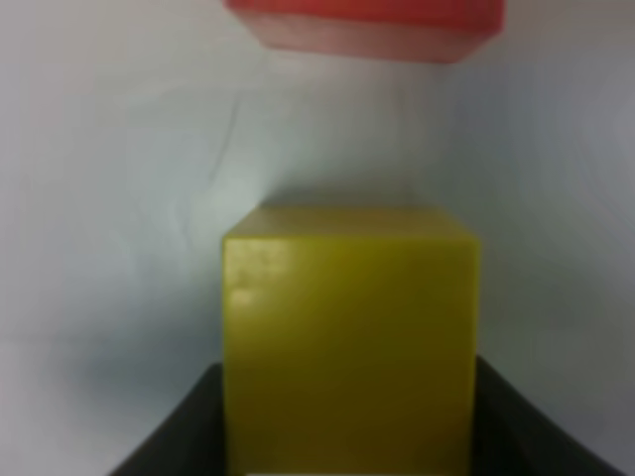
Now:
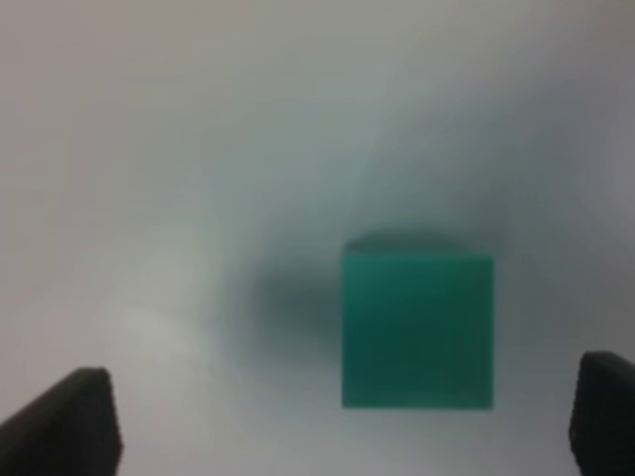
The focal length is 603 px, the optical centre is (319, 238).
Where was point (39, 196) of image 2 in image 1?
out of view
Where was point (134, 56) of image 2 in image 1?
out of view
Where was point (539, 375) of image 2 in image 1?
out of view
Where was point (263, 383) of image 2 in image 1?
out of view
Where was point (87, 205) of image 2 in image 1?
out of view
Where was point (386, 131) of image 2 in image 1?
out of view
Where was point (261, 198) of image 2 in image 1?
out of view
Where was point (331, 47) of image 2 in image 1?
out of view
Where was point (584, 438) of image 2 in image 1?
on the gripper
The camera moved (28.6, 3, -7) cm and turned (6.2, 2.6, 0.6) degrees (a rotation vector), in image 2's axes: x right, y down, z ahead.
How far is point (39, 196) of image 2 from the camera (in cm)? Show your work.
In image 1: out of view, so can't triangulate
Estimated depth ≈ 18.3 cm
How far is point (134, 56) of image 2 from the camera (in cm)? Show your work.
In image 1: out of view, so can't triangulate
Estimated depth ≈ 18.2 cm
